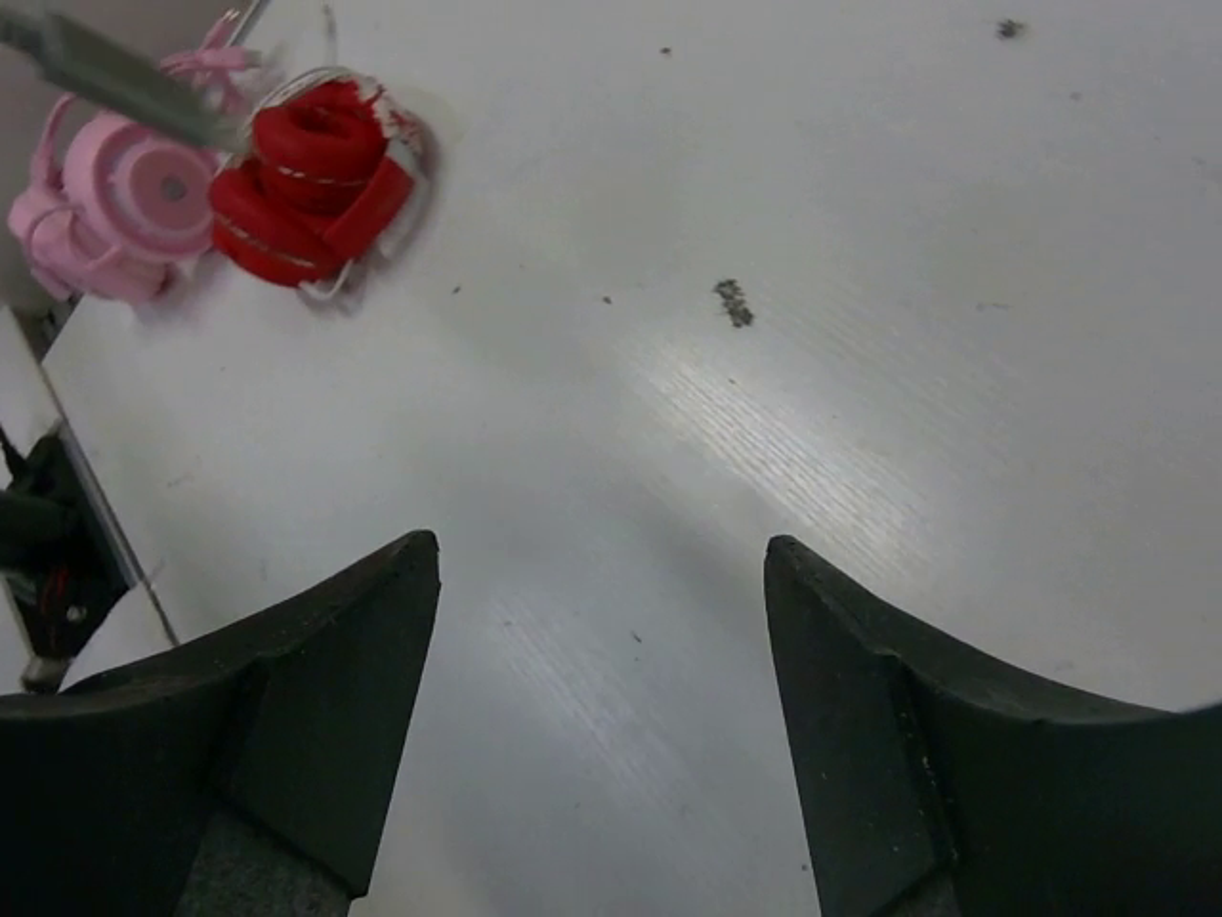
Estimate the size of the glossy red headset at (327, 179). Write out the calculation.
Real span ≈ 13.9 cm
Edges: (266, 278), (383, 90)
Apparent span = √((383 - 266)² + (278 - 90)²) = 221 px
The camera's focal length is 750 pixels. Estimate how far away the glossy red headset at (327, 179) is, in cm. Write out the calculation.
Depth = focal length · real span / apparent span = 750 · 13.9 / 221 = 47.2 cm
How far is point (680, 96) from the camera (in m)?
0.40
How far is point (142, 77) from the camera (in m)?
0.21
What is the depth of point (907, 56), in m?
0.35
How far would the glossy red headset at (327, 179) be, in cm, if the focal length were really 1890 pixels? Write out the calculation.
Depth = focal length · real span / apparent span = 1890 · 13.9 / 221 = 118.9 cm
